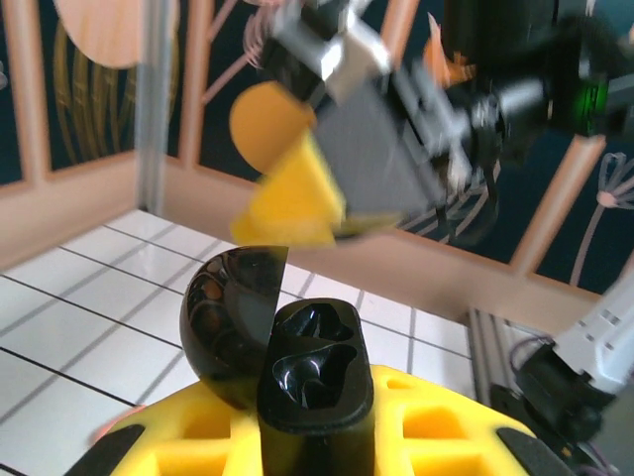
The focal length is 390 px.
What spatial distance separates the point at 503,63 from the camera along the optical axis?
21.6cm

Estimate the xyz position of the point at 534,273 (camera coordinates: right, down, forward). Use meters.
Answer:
(0.409, 0.061, 0.725)

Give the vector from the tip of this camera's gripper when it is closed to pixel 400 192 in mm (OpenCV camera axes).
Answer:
(32, -52, 57)

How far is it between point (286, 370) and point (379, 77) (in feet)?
0.433

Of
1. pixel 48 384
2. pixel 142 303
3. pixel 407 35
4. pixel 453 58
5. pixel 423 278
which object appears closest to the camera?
pixel 453 58

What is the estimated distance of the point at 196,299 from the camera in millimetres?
73

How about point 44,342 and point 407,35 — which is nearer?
point 44,342

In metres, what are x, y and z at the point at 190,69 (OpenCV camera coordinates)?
(-0.240, -0.329, 0.752)

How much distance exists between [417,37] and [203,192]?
515 mm

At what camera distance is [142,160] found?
826 mm

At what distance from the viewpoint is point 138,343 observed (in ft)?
1.667

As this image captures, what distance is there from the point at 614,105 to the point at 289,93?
0.179 meters

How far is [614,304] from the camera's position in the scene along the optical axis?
40.5 cm

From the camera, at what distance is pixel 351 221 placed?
0.478ft

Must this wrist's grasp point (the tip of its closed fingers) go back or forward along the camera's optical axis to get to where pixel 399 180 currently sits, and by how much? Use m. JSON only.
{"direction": "forward", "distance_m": 0.058}

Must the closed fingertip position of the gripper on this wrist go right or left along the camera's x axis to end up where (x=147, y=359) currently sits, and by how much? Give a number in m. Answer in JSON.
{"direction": "left", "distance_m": 0.212}

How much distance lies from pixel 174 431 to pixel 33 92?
2.194 ft

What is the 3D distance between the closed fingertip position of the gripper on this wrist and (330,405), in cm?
2.3

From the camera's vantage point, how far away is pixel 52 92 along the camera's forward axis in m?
0.585

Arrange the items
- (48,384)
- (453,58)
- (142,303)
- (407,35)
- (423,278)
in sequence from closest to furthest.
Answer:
1. (453,58)
2. (48,384)
3. (142,303)
4. (407,35)
5. (423,278)

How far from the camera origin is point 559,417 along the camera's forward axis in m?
0.418

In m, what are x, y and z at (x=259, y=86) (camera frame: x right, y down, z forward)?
(-0.105, -0.287, 0.732)

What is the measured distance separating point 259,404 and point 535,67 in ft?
0.796

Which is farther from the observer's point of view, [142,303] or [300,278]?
[300,278]

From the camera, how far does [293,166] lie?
0.146 meters

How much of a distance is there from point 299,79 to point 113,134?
645mm

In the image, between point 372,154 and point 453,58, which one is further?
point 453,58
